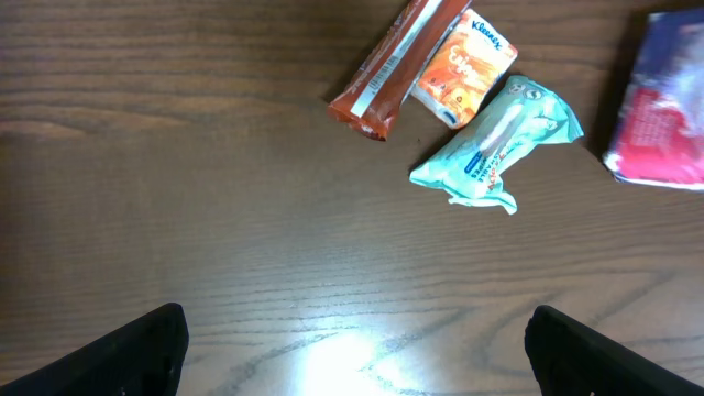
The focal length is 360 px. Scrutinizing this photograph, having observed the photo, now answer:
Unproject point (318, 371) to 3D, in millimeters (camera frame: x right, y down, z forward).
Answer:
(-29, 139, 288)

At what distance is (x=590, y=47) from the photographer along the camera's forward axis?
31.5 cm

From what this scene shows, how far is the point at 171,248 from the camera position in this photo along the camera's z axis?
27.2cm

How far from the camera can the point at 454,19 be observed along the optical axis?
258 mm

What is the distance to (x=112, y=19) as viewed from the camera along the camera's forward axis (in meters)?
0.266

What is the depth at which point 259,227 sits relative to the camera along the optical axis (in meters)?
0.281

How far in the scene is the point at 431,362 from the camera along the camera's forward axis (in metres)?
0.300

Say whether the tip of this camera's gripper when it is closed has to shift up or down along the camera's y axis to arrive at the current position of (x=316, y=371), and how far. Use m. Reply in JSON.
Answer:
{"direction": "down", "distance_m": 0.105}

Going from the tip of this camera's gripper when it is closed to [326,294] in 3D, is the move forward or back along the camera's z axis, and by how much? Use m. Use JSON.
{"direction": "forward", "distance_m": 0.193}

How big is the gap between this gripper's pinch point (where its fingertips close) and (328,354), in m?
0.215

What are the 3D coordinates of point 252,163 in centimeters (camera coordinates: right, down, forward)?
(-8.0, -2.8, 28.0)

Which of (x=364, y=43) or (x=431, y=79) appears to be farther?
(x=364, y=43)

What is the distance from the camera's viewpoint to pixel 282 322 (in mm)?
284

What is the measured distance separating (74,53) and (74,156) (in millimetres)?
77

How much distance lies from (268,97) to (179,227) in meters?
0.122

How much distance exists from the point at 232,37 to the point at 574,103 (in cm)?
29.5

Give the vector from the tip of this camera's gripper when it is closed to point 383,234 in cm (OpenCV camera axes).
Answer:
(2.5, -0.5, 19.8)

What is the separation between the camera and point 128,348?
2.92 inches

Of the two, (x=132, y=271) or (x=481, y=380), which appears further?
(x=481, y=380)

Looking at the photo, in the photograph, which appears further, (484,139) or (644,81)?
(644,81)

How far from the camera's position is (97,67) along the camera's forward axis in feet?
0.869

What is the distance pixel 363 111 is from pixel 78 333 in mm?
270

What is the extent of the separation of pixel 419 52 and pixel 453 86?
0.117ft

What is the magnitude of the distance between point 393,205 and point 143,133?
0.201 meters

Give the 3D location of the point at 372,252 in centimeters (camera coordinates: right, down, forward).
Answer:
(1.5, 4.3, 29.2)
